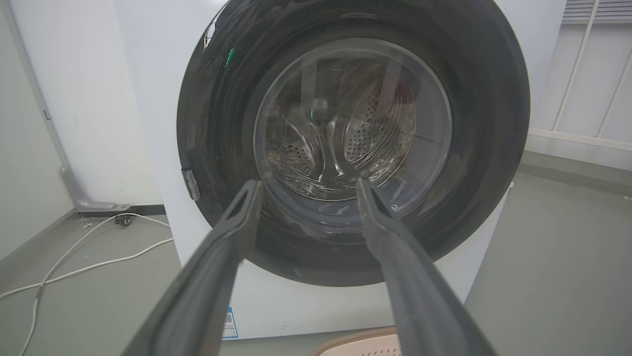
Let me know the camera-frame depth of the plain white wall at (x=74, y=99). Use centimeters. Depth: 82.9 centimeters.
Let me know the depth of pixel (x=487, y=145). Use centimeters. Depth: 35.0 centimeters.
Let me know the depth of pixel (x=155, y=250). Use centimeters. Depth: 85.5 centimeters.
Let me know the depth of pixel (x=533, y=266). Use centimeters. Depth: 76.3 centimeters.
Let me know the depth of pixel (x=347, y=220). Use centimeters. Depth: 44.4 centimeters.
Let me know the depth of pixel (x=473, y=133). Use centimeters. Depth: 34.9 centimeters.
